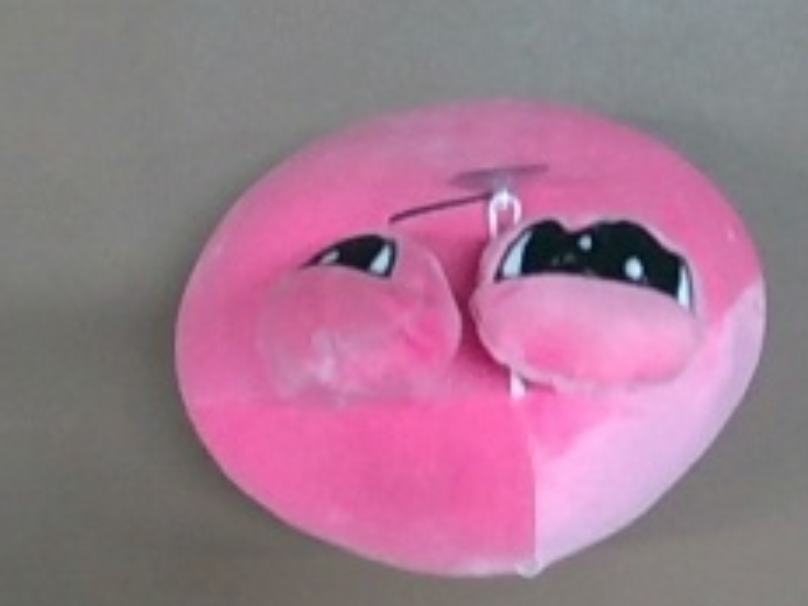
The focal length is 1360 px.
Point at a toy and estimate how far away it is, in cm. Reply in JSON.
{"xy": [466, 331], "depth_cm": 34.6}
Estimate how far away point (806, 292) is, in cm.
50.0
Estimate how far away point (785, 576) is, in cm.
52.6
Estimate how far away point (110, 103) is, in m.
0.495
